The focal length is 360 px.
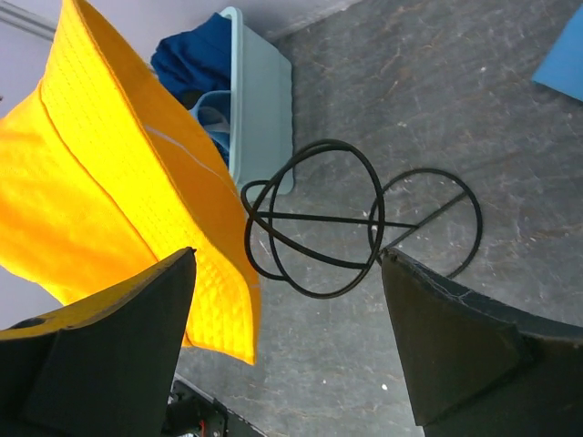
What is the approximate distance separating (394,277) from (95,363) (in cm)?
9.8

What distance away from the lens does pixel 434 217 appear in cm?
42.6

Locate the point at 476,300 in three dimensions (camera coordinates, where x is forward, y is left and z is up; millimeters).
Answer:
(91, -48, -21)

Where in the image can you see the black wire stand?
(320, 218)

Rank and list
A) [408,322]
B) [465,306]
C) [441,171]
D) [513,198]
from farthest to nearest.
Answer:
[441,171] > [513,198] > [408,322] > [465,306]

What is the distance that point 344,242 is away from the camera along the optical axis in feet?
1.691

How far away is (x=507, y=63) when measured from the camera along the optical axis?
15.24 inches

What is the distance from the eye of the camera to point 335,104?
555mm

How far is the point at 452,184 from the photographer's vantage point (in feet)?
1.366

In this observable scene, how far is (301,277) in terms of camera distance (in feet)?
1.854

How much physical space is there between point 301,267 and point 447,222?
23.9 cm

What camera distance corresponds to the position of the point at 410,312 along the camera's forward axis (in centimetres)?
11.4

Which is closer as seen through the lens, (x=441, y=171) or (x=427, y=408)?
(x=427, y=408)

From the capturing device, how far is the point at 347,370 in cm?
48.8

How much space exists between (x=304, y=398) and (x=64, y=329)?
20.98 inches

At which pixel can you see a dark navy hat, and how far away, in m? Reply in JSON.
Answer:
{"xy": [196, 55], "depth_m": 0.592}

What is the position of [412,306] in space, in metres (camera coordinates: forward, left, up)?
(0.112, -0.038, -0.028)

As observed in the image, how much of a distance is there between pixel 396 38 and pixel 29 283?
2.835ft

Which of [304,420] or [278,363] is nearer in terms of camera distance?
[304,420]
